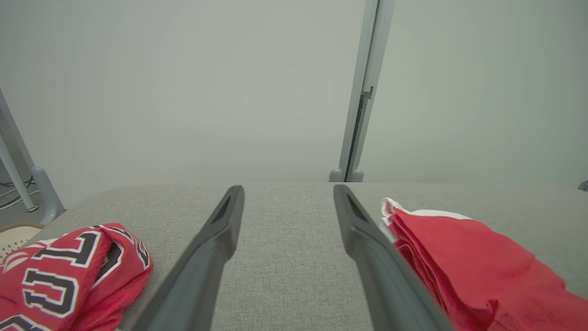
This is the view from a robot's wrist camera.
[INFO] camera-to-surface at (483, 60) distance: 24.3 inches
[INFO] viewer distance to the surface at (540, 172): 32.1 inches
[INFO] the surface at (360, 317) z distance from camera: 7.6 inches
[INFO] closer to viewer the surface at (310, 305) vs the surface at (310, 59): the surface at (310, 305)
[INFO] lens-to-surface at (331, 111) distance: 26.2 inches
[INFO] the surface at (324, 15) depth: 21.6 inches
[INFO] 3D distance between the surface at (324, 15) and the surface at (540, 172): 38.6 inches
